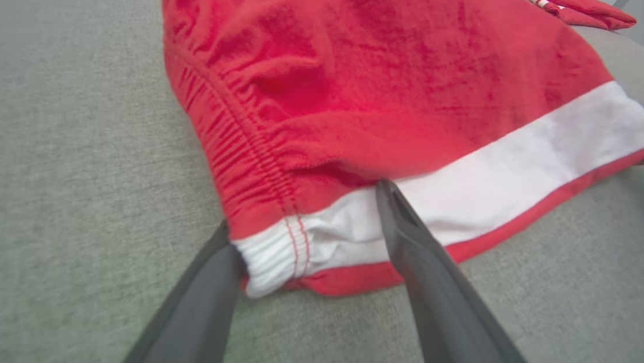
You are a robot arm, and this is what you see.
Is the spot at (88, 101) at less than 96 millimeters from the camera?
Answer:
no
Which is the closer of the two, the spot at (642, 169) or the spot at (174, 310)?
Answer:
The spot at (174, 310).
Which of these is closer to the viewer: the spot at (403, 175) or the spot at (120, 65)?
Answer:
Looks like the spot at (403, 175).
